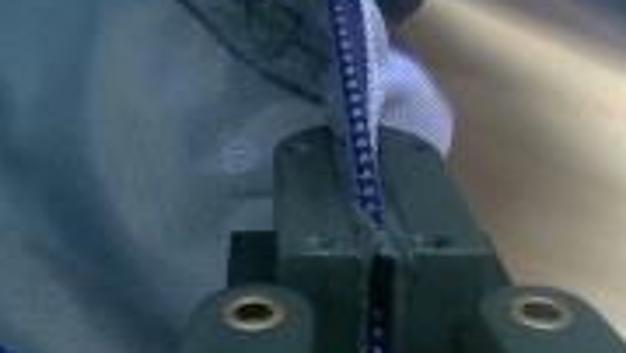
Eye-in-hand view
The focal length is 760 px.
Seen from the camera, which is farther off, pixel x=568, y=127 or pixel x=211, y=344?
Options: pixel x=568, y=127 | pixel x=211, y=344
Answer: pixel x=568, y=127
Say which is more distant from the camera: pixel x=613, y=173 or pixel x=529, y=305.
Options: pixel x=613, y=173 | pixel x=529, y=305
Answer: pixel x=613, y=173
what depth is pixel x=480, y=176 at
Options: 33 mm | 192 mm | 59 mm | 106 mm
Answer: 192 mm
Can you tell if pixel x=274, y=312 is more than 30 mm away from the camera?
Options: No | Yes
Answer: Yes
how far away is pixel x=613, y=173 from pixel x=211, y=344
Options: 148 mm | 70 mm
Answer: 148 mm
